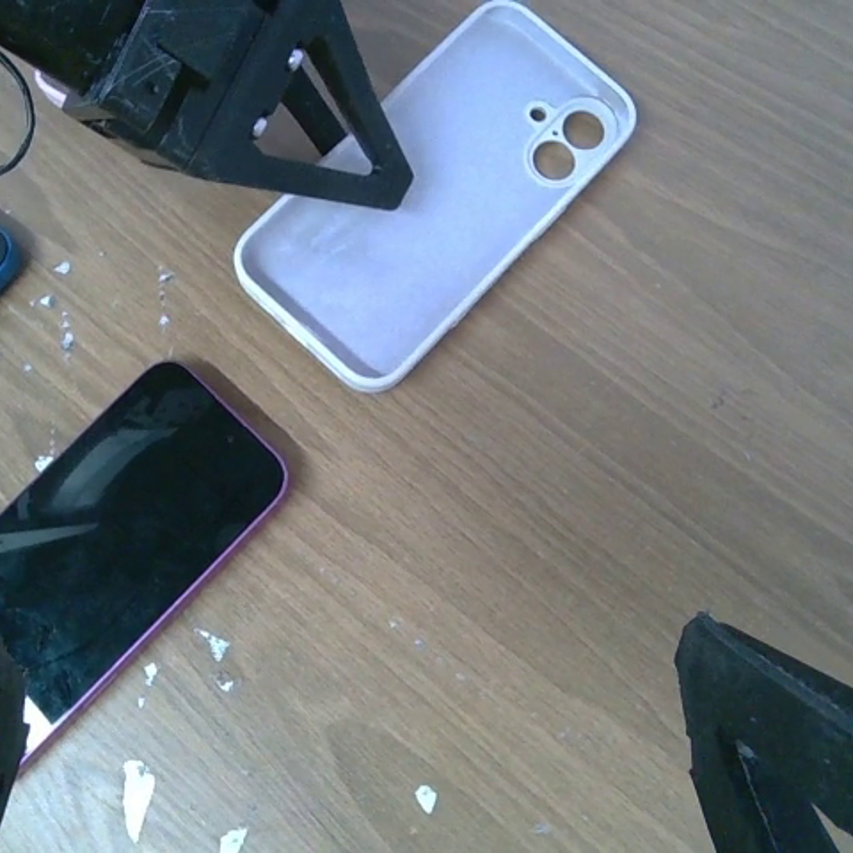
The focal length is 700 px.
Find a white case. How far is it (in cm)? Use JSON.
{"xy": [363, 283], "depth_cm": 25.8}
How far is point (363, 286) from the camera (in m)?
0.257
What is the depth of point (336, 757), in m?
0.215
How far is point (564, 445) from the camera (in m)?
0.235
